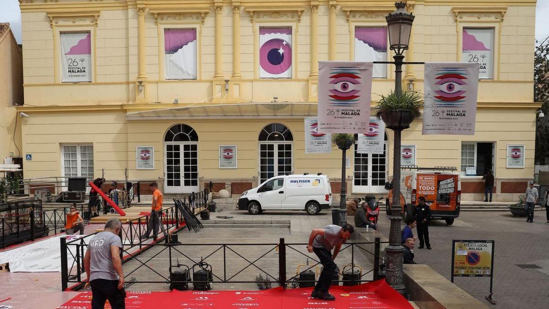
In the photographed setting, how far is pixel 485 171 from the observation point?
25078mm

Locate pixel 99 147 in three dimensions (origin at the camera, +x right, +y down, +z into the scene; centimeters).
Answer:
(-983, -38, 2516)

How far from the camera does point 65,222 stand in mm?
16906

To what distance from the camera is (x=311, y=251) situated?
7910 millimetres

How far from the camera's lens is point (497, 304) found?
8617mm

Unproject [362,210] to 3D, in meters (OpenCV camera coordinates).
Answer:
(2.66, 1.70, 13.65)

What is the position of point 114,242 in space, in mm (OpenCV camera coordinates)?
(-2331, 1287, 6543)

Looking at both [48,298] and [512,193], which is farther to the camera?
[512,193]

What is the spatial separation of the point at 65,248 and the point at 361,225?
8446mm

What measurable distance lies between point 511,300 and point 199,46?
20.1 metres

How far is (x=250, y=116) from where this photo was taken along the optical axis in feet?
80.2

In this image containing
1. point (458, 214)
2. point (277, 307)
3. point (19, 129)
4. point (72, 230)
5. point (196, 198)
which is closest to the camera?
point (277, 307)

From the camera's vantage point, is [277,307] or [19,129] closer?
[277,307]

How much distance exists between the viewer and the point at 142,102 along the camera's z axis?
24.5 m

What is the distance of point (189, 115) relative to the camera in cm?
2438

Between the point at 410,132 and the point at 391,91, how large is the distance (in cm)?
1580

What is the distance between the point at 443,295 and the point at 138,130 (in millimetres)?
20628

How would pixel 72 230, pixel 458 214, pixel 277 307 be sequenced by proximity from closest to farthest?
pixel 277 307
pixel 72 230
pixel 458 214

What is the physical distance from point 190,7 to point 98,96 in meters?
7.12

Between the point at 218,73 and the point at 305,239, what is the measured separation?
12607mm

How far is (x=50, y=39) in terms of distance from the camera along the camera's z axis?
2506 cm

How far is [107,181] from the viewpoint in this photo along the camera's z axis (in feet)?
81.8
